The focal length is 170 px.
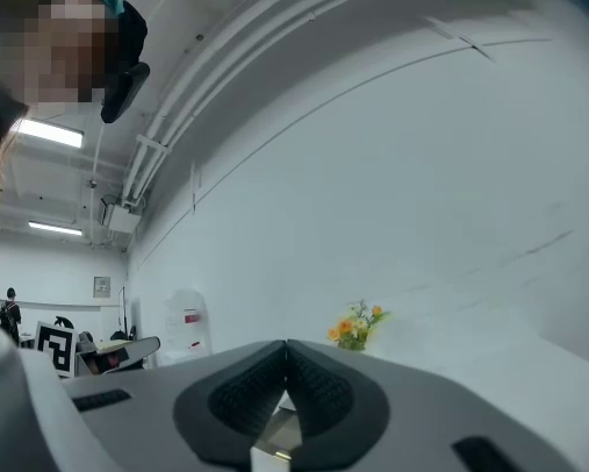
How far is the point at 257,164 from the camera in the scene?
43.55 inches

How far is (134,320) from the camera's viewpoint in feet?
8.908

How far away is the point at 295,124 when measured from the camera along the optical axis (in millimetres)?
987

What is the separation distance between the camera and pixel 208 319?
1.115 m

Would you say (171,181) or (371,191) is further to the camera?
(171,181)

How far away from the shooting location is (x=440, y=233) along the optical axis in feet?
1.705

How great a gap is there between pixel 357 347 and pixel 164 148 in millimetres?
2107

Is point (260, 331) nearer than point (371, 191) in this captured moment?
No

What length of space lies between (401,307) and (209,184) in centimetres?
157.8

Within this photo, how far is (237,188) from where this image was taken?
3.846 feet

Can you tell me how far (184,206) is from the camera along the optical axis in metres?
1.658

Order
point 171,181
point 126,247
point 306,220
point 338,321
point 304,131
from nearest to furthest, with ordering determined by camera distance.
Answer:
1. point 338,321
2. point 306,220
3. point 304,131
4. point 171,181
5. point 126,247

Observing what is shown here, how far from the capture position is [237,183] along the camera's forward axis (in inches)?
46.60

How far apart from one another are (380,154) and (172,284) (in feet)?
6.698

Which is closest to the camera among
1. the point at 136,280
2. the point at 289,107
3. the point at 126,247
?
the point at 289,107

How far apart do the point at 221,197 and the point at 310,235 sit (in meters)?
0.844

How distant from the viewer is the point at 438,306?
0.472 metres

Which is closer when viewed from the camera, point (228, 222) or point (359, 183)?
point (359, 183)

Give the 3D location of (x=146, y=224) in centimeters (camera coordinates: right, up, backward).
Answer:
(-260.1, 25.6, -254.5)

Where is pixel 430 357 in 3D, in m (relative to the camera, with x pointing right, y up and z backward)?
(0.478, -0.403, -0.436)

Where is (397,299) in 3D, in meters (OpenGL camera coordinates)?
(0.371, -0.217, -0.551)

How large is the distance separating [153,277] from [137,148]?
1731mm

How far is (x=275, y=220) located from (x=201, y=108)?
3.970 ft
